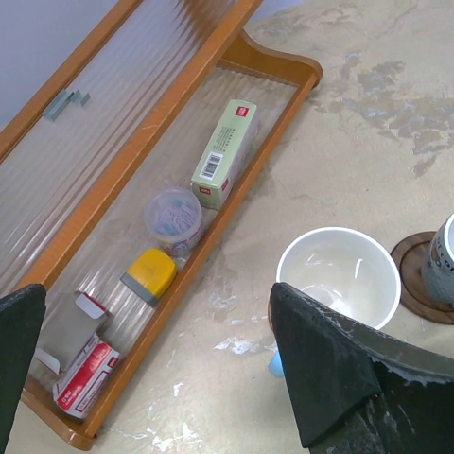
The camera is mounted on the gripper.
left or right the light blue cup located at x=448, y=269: Right.
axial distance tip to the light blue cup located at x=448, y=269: 7.8 centimetres.
